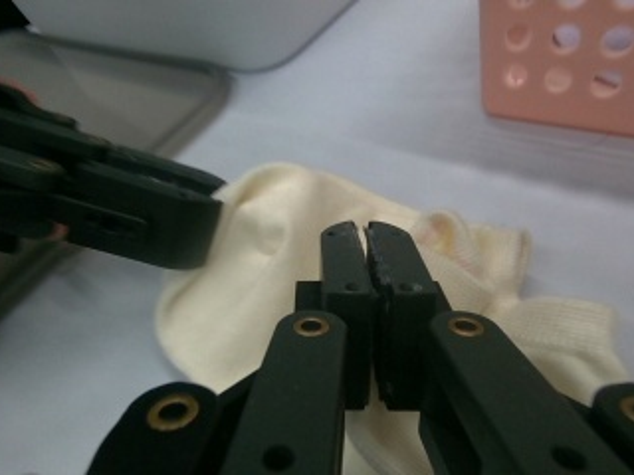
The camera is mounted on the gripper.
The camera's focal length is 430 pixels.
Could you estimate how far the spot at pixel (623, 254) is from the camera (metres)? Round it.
0.13 m
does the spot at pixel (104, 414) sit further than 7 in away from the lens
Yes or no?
no
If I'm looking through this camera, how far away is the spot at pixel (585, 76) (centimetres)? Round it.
14 cm
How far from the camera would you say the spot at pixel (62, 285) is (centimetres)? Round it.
19 cm
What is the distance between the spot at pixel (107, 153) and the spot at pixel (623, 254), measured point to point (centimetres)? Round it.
16 cm
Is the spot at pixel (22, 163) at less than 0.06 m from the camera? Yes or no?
no
